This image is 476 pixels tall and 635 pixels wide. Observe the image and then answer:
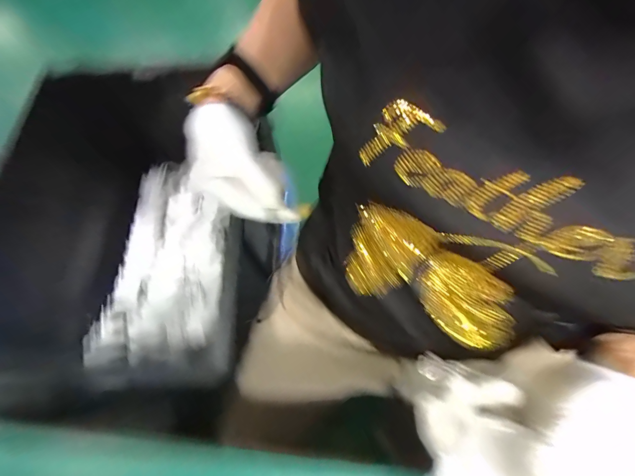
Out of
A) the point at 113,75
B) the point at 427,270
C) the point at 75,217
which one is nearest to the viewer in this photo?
the point at 427,270

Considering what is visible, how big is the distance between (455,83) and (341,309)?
32.7cm

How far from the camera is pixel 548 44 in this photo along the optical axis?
5.38 inches

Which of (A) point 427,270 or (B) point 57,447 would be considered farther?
(B) point 57,447

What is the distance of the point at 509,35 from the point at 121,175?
0.798 meters

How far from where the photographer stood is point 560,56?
0.136 m

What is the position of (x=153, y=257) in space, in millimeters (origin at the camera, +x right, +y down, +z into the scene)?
(-389, 45, 748)

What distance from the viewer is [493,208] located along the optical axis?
17.8cm

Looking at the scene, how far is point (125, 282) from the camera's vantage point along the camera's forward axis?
27.85 inches

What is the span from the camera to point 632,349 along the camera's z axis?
0.733 feet

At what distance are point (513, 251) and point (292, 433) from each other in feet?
1.355

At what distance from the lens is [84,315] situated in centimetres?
77.1

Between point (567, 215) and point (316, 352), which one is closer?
point (567, 215)

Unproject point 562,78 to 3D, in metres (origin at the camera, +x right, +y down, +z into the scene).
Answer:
(0.107, -0.070, 0.138)

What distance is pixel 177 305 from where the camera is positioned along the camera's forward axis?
0.696m

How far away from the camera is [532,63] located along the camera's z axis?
5.62 inches

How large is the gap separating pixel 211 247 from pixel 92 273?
331mm

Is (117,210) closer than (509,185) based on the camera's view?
No

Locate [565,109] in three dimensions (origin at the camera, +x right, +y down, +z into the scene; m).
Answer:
(0.113, -0.058, 0.144)

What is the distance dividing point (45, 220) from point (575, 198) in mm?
838

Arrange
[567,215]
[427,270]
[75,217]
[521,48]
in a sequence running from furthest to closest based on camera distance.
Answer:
1. [75,217]
2. [427,270]
3. [567,215]
4. [521,48]

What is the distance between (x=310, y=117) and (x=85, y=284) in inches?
27.70

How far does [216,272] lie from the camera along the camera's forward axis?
0.674 metres
